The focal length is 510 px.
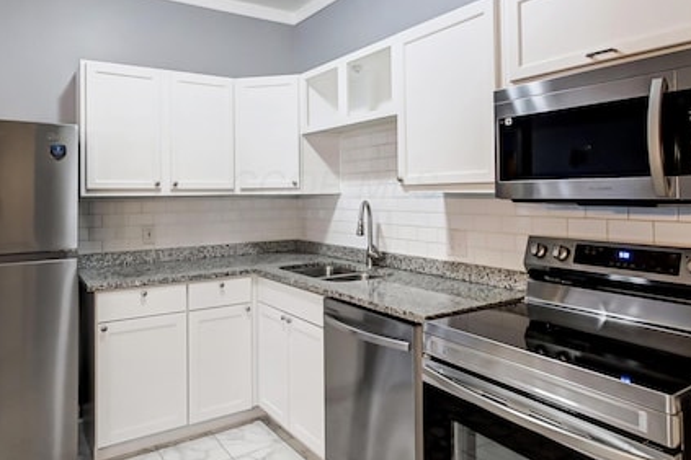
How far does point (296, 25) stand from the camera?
3.81 metres

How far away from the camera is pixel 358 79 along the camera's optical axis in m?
2.96

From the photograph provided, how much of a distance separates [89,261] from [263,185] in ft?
3.76

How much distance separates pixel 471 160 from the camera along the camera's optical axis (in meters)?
2.10

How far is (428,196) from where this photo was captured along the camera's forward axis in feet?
9.00

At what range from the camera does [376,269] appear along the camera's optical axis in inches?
118

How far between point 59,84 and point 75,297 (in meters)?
1.36

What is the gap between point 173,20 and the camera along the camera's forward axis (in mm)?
3295

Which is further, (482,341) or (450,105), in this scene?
(450,105)

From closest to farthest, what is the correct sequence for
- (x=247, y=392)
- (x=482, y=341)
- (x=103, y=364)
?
(x=482, y=341) → (x=103, y=364) → (x=247, y=392)

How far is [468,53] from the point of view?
6.68ft

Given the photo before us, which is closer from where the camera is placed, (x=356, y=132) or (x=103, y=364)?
(x=103, y=364)

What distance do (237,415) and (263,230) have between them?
4.17 feet

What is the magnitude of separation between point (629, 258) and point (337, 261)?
1.87 meters

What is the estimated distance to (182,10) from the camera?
3.32 meters

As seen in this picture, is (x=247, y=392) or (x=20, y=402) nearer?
(x=20, y=402)

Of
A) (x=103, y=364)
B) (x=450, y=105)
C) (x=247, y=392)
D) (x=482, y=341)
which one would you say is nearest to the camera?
(x=482, y=341)

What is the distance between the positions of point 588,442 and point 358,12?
2.68 metres

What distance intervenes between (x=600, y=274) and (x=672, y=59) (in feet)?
2.58

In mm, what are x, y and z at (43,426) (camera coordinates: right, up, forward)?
(-1364, -879, 2366)

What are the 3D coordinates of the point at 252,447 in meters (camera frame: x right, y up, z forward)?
(-0.50, -1.16, 2.85)

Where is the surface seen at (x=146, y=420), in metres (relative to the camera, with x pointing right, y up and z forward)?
(-1.04, -0.98, 2.74)

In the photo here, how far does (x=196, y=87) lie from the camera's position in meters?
3.02
